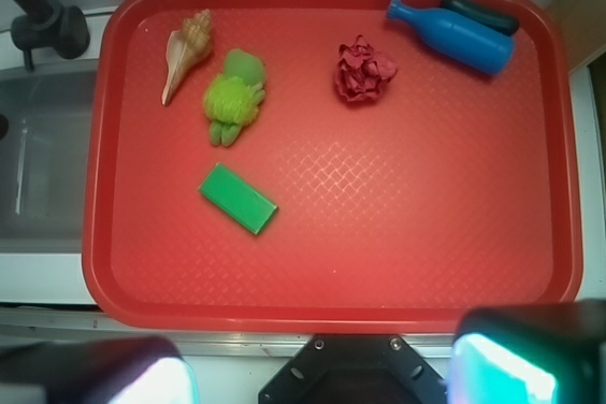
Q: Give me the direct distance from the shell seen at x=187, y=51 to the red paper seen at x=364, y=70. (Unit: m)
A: About 0.151 m.
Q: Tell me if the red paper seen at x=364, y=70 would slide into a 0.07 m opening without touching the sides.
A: Yes
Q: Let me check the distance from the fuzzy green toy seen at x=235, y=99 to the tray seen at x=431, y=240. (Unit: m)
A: Best guess: 0.198 m.
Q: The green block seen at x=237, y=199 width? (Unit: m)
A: 0.029 m, roughly.
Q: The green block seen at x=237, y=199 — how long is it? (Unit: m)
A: Around 0.065 m, longest side.
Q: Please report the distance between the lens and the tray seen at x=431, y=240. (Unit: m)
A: I'd say 0.298 m.
